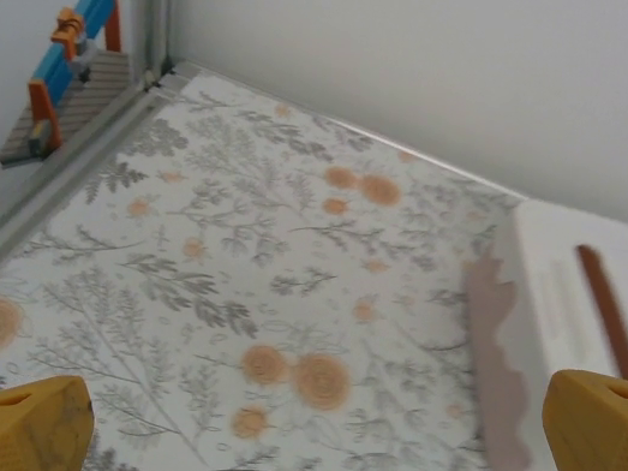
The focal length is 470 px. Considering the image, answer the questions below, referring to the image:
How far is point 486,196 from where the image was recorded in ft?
1.60

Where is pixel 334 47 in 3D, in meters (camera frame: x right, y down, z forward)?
(0.021, -0.197, 0.489)

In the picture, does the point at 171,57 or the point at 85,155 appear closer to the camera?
the point at 85,155

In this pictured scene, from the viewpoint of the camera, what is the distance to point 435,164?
0.50 m

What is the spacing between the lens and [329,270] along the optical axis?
0.38 meters

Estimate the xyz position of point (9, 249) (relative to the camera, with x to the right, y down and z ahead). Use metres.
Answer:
(-0.215, 0.010, 0.327)

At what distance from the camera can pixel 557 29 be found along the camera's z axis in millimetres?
410

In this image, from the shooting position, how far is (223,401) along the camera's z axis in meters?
0.30

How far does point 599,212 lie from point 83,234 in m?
0.52

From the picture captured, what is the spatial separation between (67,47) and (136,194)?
0.15m

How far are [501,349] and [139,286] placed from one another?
9.96 inches

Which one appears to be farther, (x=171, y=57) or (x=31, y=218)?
(x=171, y=57)

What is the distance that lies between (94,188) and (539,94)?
1.363 feet

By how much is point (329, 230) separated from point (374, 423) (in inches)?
6.33

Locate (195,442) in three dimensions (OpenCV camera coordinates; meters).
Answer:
(-0.071, 0.123, 0.282)

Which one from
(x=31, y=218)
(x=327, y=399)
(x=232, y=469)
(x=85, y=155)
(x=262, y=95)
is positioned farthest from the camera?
(x=262, y=95)

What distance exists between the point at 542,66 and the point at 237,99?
11.73 inches

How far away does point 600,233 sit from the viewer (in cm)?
35.4

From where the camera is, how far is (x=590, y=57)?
41.7 centimetres

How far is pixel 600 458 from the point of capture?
0.260 ft

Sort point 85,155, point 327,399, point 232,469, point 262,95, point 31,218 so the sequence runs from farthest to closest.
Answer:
1. point 262,95
2. point 85,155
3. point 31,218
4. point 327,399
5. point 232,469

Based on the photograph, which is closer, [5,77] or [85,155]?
[5,77]

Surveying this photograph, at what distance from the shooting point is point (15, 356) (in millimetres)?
286
